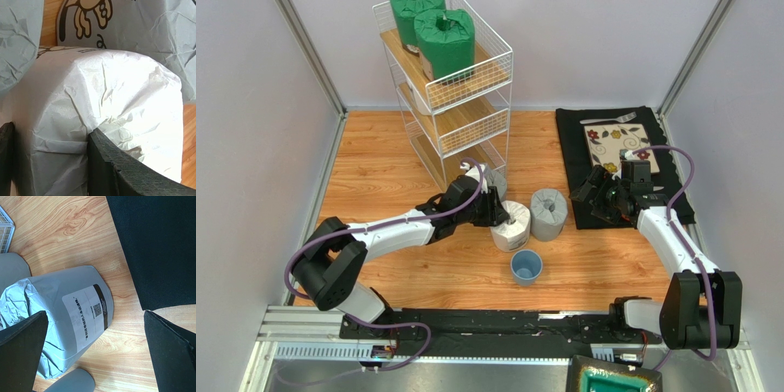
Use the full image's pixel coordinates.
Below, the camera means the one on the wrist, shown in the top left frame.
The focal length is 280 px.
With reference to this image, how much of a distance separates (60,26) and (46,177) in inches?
5.93

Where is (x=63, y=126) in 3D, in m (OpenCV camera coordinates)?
(-0.015, 0.012, 0.117)

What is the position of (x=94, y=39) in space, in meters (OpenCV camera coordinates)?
(-0.003, -0.042, 0.200)

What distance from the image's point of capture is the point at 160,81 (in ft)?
0.482

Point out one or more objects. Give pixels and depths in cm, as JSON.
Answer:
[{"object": "white roll", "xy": [115, 107], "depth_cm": 13.2}]

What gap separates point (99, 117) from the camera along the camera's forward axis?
4.97 inches

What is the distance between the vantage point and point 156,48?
0.166m

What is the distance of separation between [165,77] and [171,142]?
0.034 metres

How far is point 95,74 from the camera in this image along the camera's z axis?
4.87 inches

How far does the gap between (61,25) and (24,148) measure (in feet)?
0.467

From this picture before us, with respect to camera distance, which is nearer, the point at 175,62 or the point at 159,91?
the point at 159,91

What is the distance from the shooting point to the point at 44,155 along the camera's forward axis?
115 millimetres

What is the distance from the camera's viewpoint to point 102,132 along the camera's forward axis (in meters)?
0.129

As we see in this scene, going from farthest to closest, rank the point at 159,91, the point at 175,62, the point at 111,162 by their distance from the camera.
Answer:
the point at 175,62
the point at 159,91
the point at 111,162

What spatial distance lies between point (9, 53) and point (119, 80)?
5.7cm

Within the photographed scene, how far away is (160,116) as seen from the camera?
14.7cm

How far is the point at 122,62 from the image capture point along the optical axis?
13.3cm

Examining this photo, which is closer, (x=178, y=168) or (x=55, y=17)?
(x=178, y=168)
